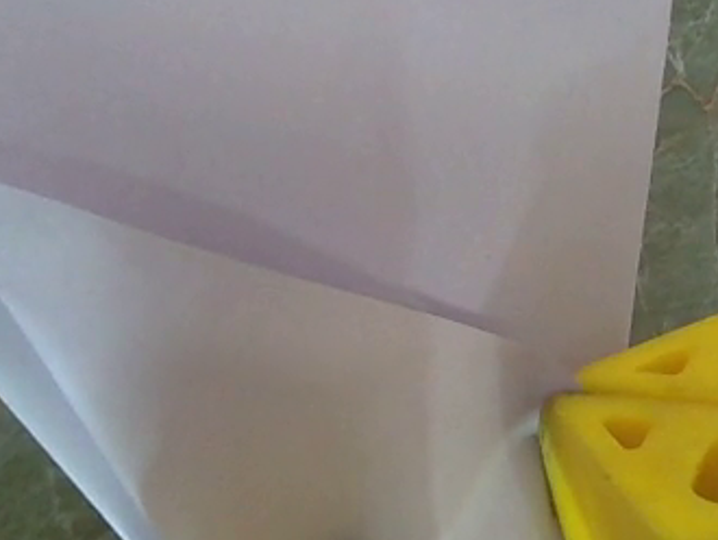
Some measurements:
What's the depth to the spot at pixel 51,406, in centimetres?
The camera is 7.4 cm from the spot at pixel 51,406.
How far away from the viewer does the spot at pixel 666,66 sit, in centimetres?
Looks like 12.5 cm.
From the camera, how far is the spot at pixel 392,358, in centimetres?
I'd say 9.5 cm.
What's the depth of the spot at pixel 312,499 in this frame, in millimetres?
Roughly 90 mm from the viewpoint.
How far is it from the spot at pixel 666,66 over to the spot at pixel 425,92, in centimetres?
That's roughly 4.8 cm.
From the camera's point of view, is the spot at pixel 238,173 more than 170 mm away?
no
